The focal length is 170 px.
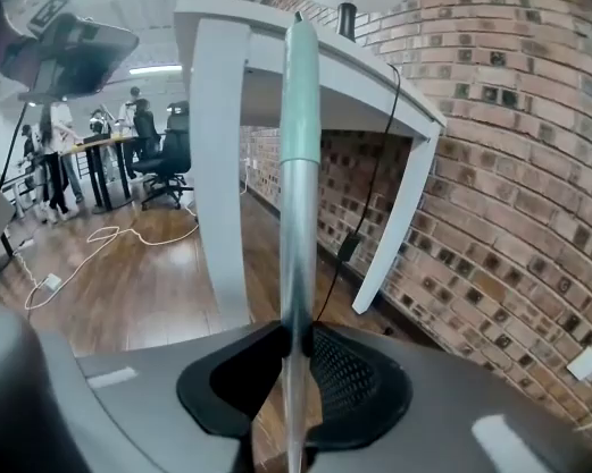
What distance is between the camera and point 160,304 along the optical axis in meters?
0.60

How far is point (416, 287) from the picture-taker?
0.53 meters

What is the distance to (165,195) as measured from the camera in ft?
5.91

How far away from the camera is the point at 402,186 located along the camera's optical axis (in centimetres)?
43.1

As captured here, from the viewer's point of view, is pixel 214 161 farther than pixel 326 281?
No

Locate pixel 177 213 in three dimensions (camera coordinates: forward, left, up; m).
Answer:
(1.389, 1.082, 0.213)

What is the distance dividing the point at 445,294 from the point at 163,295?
1.12 m

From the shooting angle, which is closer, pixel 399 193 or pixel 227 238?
pixel 227 238

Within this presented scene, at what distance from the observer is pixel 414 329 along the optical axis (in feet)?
1.77

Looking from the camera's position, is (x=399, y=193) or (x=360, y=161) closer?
(x=399, y=193)

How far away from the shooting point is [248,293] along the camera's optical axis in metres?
0.74

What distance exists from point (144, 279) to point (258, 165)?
53.94 inches

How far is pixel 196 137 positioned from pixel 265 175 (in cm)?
147.0

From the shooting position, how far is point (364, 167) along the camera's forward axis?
643 mm

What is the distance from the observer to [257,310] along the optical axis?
663 mm

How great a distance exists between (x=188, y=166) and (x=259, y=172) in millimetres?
784

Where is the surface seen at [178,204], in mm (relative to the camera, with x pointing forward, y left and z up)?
(1507, 1165, 322)
